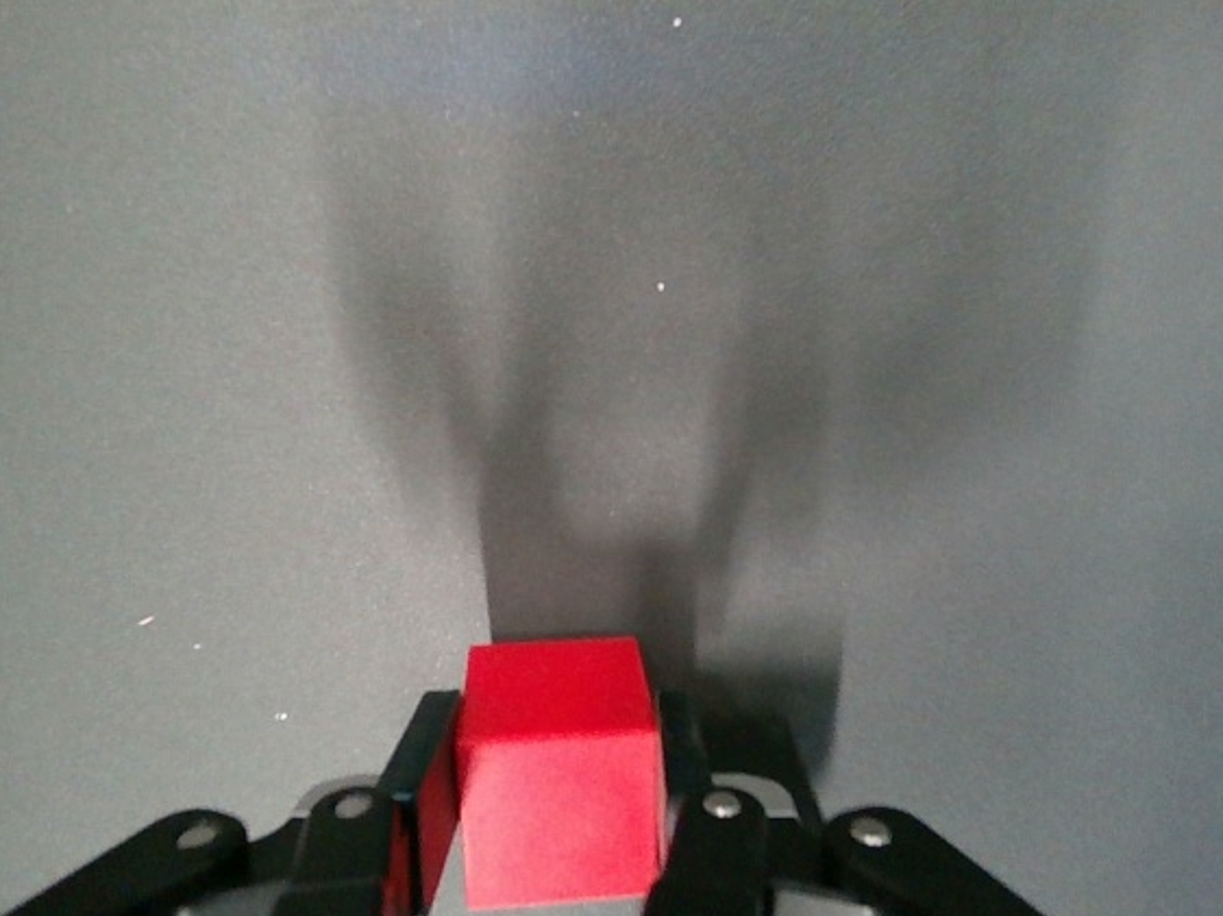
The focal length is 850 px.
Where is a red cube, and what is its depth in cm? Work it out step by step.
Position in the image: (562, 799)
Endpoints: (552, 642), (569, 902)
Size in the image = √((569 − 552)² + (902 − 642)²) = 261 px
Real size ≈ 4.7 cm
Depth = focal length × real size ÷ size in the image = 850 × 4.7 ÷ 261 = 15.3 cm
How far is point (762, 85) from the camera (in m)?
0.147
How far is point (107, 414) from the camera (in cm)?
16.9
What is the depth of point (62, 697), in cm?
19.1
